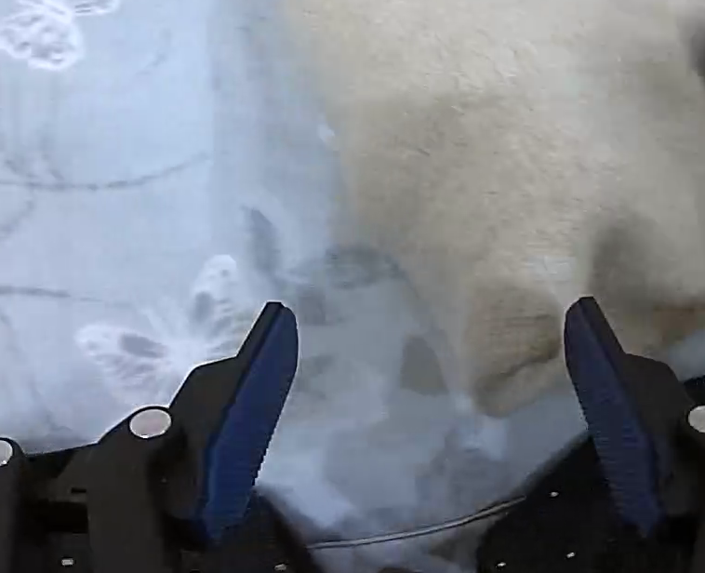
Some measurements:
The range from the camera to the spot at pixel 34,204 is 8in.
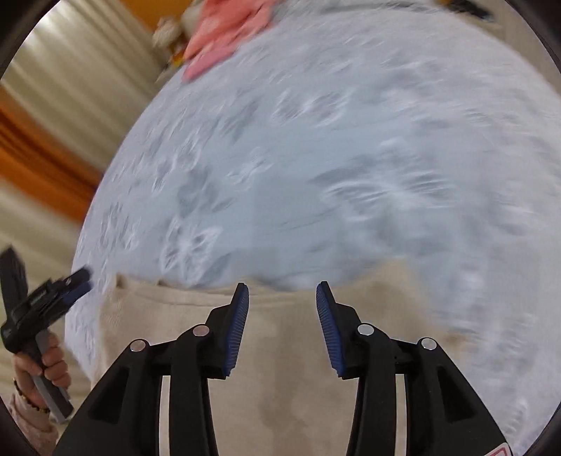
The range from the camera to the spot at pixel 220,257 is 10in.
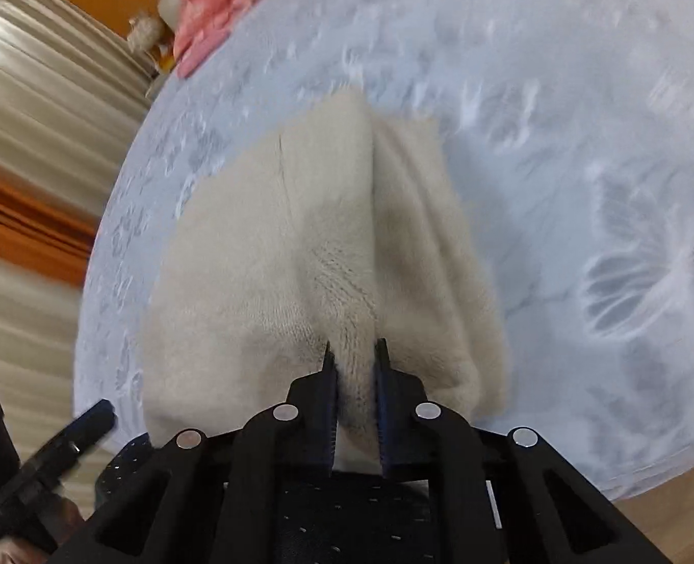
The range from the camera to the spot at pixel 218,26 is 35in.
